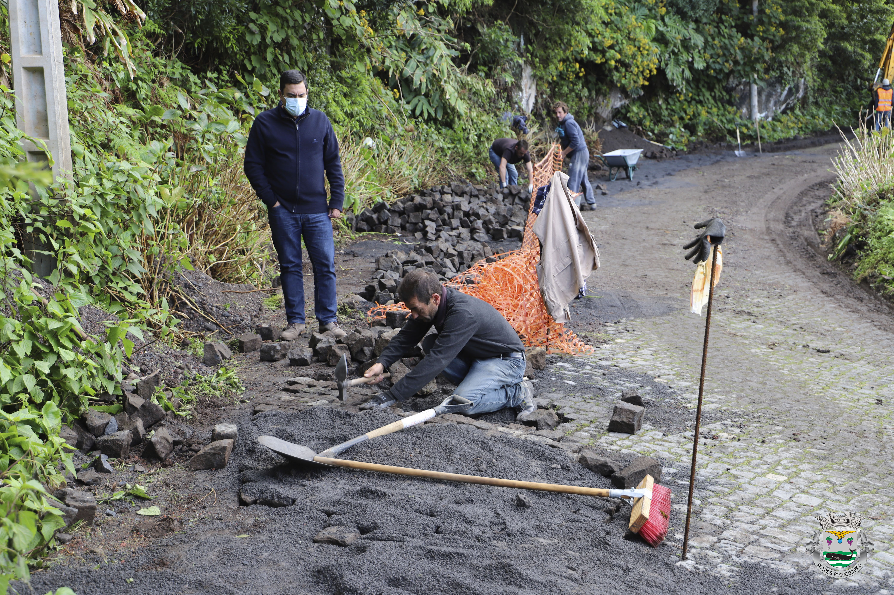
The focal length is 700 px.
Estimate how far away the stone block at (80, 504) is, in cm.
354.3
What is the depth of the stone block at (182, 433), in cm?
469.1
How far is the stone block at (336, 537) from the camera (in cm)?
335.7
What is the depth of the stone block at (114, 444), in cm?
426.6
